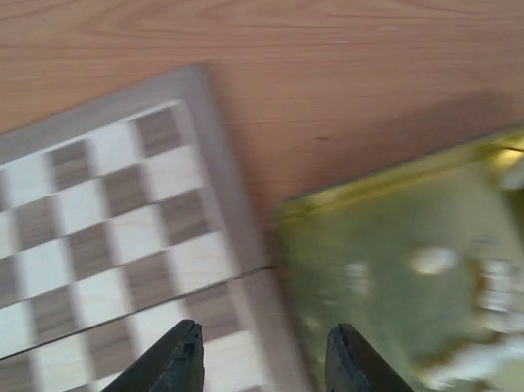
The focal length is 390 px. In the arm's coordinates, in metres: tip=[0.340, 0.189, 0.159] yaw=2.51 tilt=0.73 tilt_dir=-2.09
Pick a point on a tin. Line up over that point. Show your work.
Tin: at (393, 258)
Spot straight below the gripper: (293, 318)
Error right in the image ~ 0.061 m
Error up in the image ~ 0.035 m
Image right, in the arm's axes = (cos(yaw), sin(yaw)) = (cos(2.51), sin(2.51)) = (-0.807, 0.590)
Image up, in the arm's axes = (-sin(yaw), cos(yaw)) = (-0.590, -0.807)
Move = error right * image right + error up * image up = 0.061 * (-0.807, 0.590) + 0.035 * (-0.590, -0.807) = (-0.070, 0.008) m
Target = tip + move = (0.340, 0.189) + (-0.070, 0.008) = (0.270, 0.197) m
Distance to move = sqrt((-0.070)**2 + 0.008**2) = 0.070 m
Lined up before the move (within 0.02 m)? 0.070 >= 0.02, so no
